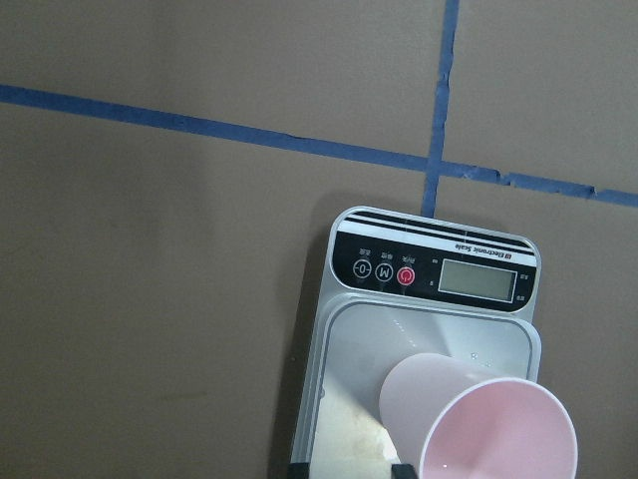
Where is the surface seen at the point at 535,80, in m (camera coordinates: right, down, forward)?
(0.154, -0.115, 0.329)

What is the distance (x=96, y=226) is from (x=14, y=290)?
60mm

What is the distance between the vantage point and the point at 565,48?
333 mm

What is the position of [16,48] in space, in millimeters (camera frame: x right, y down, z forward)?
(-175, -112, 266)

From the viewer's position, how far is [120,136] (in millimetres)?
279

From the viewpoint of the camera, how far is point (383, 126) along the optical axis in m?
0.309

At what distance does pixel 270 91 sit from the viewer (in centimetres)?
29.5

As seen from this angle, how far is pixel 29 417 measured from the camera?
0.903 ft

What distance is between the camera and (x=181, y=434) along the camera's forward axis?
0.959 feet

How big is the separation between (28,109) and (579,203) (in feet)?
1.215

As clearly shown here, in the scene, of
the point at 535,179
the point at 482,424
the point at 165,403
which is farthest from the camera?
the point at 535,179

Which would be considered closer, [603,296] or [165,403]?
[165,403]

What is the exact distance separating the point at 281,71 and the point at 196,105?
58 millimetres

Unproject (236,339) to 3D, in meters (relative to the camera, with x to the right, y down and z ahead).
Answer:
(-0.053, 0.062, 0.296)

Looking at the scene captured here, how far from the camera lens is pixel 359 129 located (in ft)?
1.005

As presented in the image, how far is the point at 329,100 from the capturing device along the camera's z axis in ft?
0.990

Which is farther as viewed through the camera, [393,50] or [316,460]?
[393,50]

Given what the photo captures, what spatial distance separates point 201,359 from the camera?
0.961 feet

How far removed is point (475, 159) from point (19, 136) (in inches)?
11.33

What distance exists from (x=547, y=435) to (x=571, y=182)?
19.3 cm

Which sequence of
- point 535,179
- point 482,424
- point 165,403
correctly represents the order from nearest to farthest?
1. point 482,424
2. point 165,403
3. point 535,179

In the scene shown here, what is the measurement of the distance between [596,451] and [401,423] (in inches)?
8.70
